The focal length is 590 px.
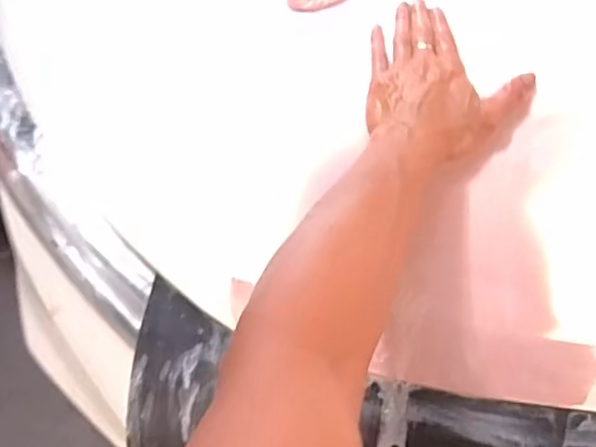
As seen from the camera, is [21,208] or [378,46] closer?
[378,46]

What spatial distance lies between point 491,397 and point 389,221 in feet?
0.610

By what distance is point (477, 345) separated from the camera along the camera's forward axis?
1.496 ft

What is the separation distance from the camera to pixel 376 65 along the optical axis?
51.1 centimetres

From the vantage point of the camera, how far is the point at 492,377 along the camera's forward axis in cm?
45.2

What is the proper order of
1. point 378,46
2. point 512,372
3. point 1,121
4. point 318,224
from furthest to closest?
point 1,121, point 378,46, point 512,372, point 318,224

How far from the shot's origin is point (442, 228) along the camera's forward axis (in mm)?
467

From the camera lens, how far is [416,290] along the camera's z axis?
0.468 metres

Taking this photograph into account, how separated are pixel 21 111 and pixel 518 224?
0.519 meters

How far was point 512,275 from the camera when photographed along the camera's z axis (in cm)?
45.3

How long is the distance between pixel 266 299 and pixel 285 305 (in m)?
0.012

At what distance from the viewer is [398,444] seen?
475 mm

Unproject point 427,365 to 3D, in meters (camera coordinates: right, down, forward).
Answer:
(0.103, 0.112, 0.465)

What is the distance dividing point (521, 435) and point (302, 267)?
0.257 metres

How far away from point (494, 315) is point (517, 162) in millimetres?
125

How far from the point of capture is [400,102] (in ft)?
1.546

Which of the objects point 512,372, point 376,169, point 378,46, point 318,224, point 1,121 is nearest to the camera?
point 318,224

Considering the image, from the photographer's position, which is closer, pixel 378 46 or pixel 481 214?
pixel 481 214

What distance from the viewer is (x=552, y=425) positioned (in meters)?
0.448

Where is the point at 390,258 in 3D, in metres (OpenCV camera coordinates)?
(0.057, 0.021, 0.357)

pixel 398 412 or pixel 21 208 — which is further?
pixel 21 208

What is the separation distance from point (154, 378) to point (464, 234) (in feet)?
0.942

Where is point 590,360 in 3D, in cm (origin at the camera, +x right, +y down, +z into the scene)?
(22.2, 10.4, 44.0)
